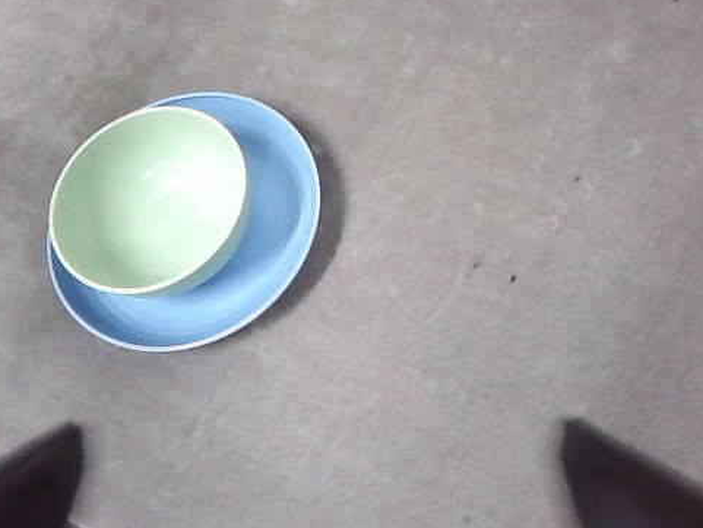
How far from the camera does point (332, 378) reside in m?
0.415

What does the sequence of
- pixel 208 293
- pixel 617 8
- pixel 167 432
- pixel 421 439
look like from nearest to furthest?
1. pixel 421 439
2. pixel 167 432
3. pixel 208 293
4. pixel 617 8

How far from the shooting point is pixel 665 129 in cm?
44.6

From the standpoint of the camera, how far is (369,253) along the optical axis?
0.445 m

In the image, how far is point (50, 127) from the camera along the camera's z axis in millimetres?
538

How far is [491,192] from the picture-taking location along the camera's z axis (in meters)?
0.448

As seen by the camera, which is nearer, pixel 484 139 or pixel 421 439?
pixel 421 439

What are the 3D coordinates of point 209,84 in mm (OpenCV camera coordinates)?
(-114, -144, 528)

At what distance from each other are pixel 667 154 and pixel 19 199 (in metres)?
0.473

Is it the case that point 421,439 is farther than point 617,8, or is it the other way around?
point 617,8

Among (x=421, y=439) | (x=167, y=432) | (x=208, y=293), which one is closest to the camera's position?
(x=421, y=439)

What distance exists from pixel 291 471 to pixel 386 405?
7.0 cm

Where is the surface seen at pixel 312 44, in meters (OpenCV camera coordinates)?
(-0.031, -0.173, 0.525)

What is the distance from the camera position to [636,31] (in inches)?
18.83

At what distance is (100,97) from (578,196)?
382mm

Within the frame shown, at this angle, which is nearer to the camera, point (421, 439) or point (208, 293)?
point (421, 439)

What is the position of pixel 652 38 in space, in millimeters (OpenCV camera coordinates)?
(208, -156, 474)

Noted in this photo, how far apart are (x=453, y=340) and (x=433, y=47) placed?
22.8 cm

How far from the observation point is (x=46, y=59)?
0.569 meters

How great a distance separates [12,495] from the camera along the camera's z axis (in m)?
0.096

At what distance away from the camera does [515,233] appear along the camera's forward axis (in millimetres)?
434

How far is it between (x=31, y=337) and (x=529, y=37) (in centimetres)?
42.1

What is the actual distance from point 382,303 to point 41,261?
26.3 centimetres
